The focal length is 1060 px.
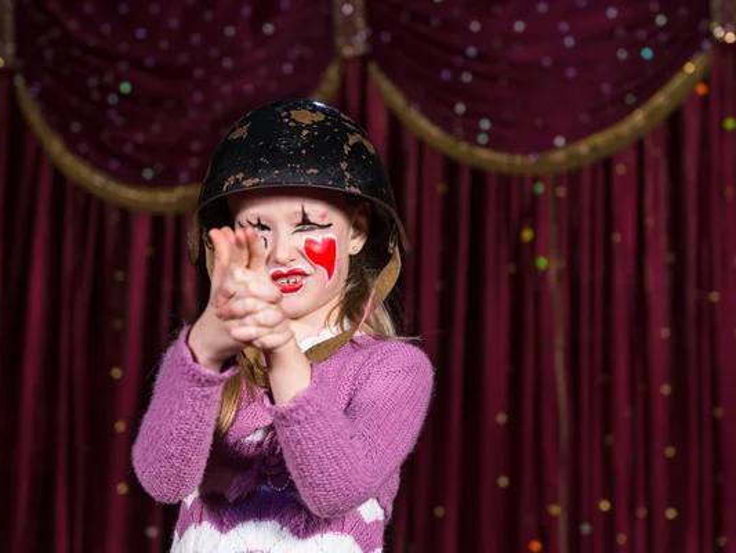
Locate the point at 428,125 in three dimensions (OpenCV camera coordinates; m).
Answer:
(0.17, -0.42, 2.94)

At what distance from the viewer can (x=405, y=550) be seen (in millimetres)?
2960

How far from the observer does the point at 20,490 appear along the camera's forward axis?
3.09 m

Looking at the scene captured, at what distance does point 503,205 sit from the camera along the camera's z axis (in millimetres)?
2991

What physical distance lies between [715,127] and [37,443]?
2.14m

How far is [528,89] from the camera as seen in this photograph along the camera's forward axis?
2913mm

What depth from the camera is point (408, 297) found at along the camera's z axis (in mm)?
2927

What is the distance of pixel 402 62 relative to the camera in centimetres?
295

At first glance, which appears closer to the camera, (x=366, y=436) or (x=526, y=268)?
(x=366, y=436)

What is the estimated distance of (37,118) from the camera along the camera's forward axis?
3.07m

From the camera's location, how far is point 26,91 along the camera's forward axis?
122 inches

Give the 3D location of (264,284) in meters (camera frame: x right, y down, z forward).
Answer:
(-0.10, 0.01, 1.05)

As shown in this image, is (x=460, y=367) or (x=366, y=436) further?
(x=460, y=367)

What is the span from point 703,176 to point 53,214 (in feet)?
6.20

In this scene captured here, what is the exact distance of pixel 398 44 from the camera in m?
2.96

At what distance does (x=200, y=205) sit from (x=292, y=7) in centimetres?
172

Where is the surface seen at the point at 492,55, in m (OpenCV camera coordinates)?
(0.34, -0.60, 2.91)

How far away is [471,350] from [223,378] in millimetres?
1963

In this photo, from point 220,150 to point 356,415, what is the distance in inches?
15.8

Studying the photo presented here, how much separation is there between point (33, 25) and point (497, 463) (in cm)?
184

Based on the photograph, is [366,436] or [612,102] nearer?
[366,436]
